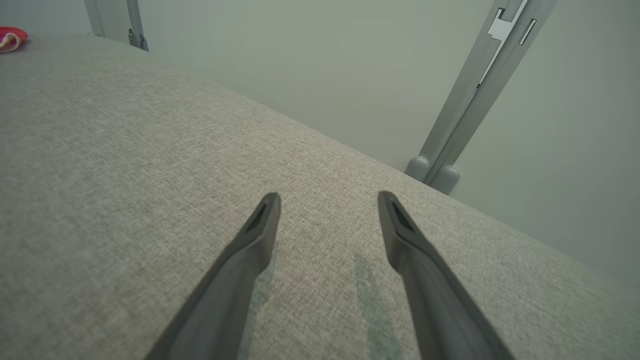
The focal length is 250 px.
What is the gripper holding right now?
Nothing, it's empty.
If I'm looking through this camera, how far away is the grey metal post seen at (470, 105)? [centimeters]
40.7 cm
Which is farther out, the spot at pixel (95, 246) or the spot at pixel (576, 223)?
the spot at pixel (576, 223)
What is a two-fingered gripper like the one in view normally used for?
It is used to grasp, hold and move objects by closing its fingers around them.
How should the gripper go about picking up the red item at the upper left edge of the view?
Move toward it first to get a clearer view, then open the fingers around it and close them gently.
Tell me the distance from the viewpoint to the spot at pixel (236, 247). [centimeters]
7.6 cm
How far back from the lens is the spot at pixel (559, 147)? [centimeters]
36.7 cm
